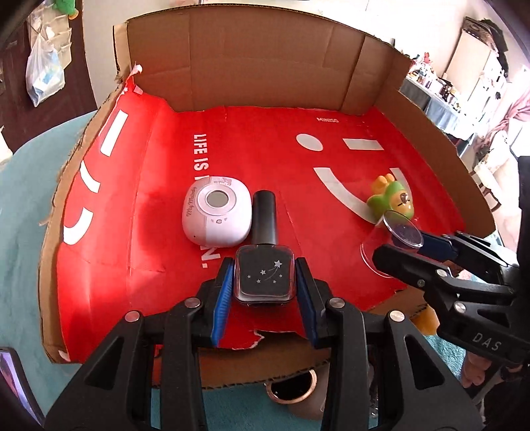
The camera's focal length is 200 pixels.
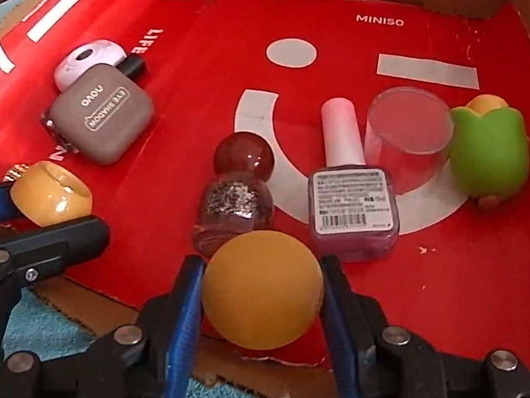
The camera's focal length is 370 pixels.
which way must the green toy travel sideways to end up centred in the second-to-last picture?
Left

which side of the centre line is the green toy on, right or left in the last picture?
Right

